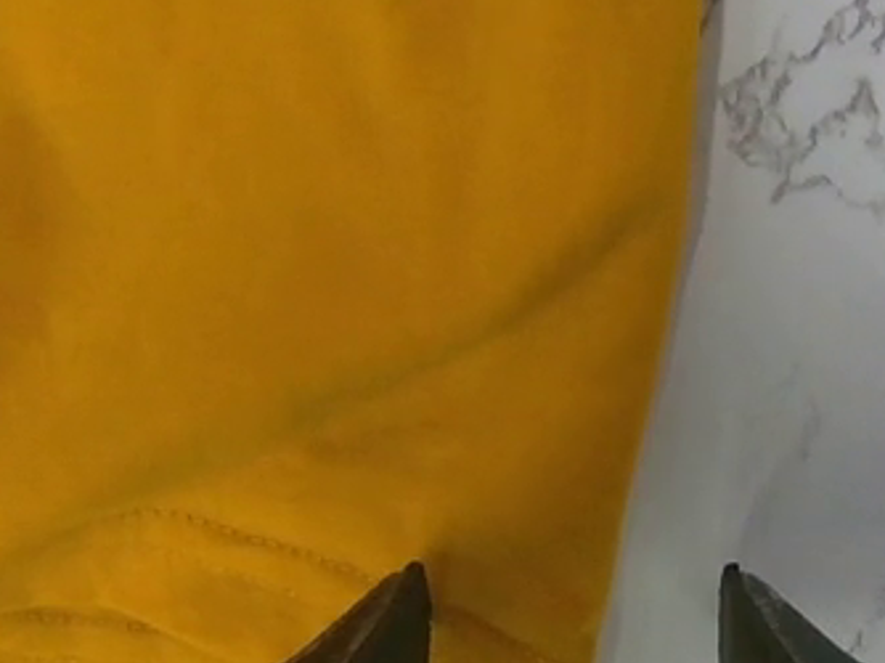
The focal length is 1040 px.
**Say whether the arm needs to shift left or right to align with the yellow cloth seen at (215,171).**
left

**Give the along-axis distance from the fingertip plane to the yellow cloth. Answer in centimetres.**
4.3

